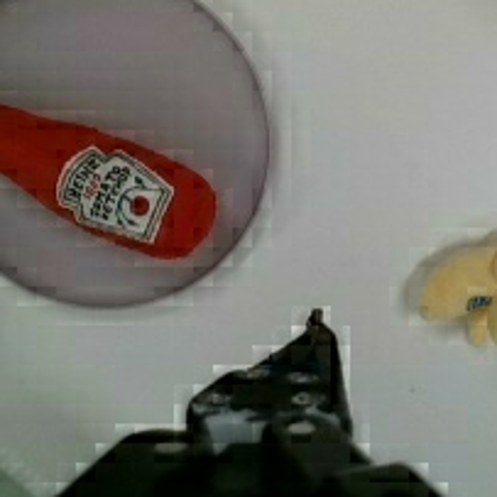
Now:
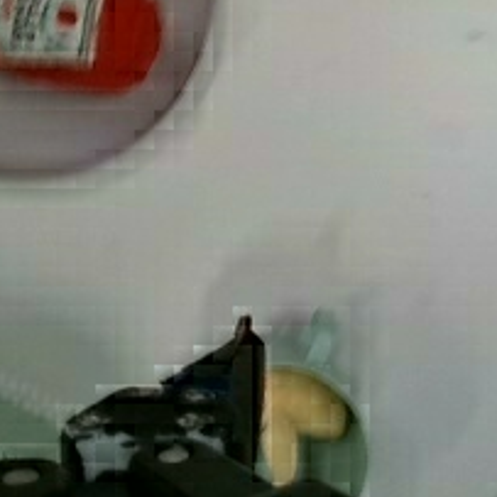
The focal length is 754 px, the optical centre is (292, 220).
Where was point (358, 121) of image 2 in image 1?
out of view
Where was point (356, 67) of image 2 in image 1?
out of view
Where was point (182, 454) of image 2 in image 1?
on the gripper
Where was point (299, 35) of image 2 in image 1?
out of view
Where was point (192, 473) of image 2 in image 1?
on the gripper
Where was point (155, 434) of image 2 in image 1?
on the gripper
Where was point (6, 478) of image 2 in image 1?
on the gripper
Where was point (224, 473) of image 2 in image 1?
on the gripper
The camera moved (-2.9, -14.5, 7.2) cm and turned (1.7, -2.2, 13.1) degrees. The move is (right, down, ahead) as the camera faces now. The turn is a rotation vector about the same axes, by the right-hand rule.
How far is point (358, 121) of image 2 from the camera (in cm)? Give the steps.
Same point in image 1: out of view, so can't triangulate
Depth by eye: about 49.7 cm
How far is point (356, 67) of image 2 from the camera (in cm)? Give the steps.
Same point in image 1: out of view, so can't triangulate
Depth by eye: about 49.9 cm
